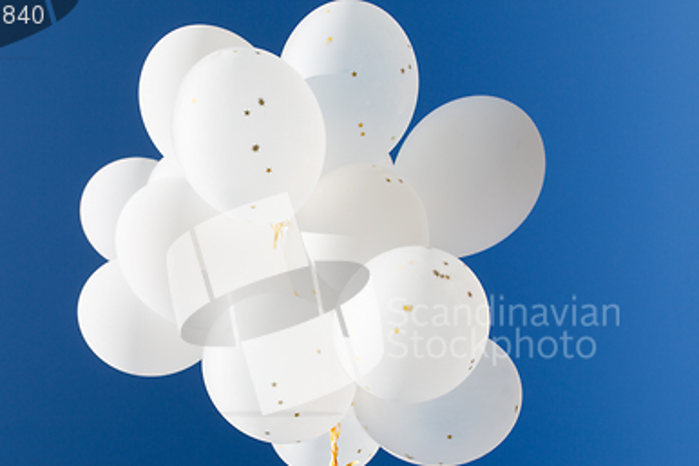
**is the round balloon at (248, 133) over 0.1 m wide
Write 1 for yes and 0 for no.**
1

